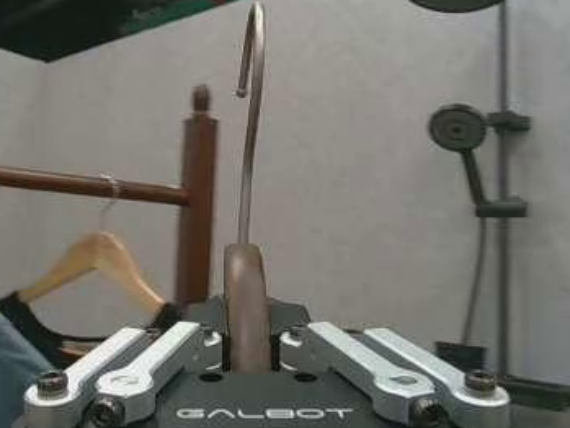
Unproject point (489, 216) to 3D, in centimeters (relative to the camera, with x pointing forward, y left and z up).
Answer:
(143.8, -43.6, -0.2)

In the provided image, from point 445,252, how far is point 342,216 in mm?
301

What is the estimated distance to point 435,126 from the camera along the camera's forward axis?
1.372 meters

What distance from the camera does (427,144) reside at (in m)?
1.622

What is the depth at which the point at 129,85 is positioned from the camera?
2.403m

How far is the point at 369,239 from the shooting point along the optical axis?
169.1 centimetres

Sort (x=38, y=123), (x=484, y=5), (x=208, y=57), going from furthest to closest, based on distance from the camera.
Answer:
(x=38, y=123)
(x=208, y=57)
(x=484, y=5)

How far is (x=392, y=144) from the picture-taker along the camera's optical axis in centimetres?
168.0

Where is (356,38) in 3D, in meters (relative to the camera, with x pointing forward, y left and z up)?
(1.782, -0.198, 0.490)

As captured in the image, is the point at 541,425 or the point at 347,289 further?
the point at 347,289

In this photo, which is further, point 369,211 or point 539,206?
point 369,211

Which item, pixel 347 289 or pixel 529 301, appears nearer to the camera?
pixel 529 301

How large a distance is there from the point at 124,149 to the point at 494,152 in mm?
1389

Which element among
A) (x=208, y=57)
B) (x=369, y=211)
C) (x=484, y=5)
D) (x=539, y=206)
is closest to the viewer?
(x=484, y=5)

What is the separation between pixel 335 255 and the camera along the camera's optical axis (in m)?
1.748

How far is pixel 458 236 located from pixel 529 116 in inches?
12.28

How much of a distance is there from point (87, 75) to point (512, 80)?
174.6cm

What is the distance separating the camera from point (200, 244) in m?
0.834

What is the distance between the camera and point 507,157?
1456 millimetres

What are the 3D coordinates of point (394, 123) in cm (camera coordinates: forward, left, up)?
(168.7, -28.0, 23.7)

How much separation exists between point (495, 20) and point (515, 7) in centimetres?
5.0

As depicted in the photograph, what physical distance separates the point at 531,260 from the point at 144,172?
52.31 inches

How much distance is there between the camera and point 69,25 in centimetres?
552.2
